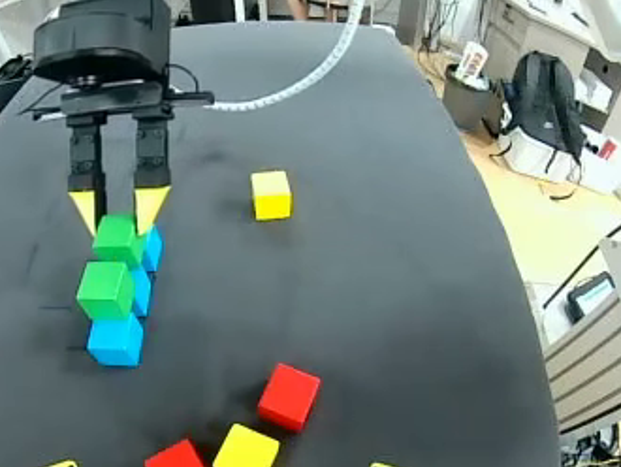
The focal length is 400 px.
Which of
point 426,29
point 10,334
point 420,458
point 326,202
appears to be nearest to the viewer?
point 420,458

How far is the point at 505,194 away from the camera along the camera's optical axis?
1.623m

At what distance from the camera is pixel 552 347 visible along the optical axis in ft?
2.017

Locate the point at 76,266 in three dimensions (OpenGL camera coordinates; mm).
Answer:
(-205, -22, -306)

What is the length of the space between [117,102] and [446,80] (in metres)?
1.938

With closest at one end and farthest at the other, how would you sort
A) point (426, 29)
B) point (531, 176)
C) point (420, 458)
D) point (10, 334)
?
point (420, 458)
point (10, 334)
point (531, 176)
point (426, 29)

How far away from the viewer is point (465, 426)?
0.249m

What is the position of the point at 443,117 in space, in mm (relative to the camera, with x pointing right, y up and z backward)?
(185, 163, -510)

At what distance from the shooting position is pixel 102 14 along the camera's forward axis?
163mm

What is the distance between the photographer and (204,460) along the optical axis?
216 millimetres

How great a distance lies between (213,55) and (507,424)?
620 mm

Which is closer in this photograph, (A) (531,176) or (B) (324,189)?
(B) (324,189)

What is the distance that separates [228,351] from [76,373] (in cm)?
11.9

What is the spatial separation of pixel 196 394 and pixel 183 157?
261 millimetres

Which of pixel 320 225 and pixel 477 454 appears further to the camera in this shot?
pixel 320 225

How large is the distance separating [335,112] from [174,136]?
0.649ft

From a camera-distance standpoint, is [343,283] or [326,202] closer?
[343,283]

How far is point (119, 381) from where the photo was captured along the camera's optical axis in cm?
24.3

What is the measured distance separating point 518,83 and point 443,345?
5.787 feet

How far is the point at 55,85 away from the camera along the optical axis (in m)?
0.547

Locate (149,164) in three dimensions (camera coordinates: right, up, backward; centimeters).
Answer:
(-10.8, 5.1, -25.8)

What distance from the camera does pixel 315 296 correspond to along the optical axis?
30.7cm

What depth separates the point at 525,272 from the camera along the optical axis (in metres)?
1.343
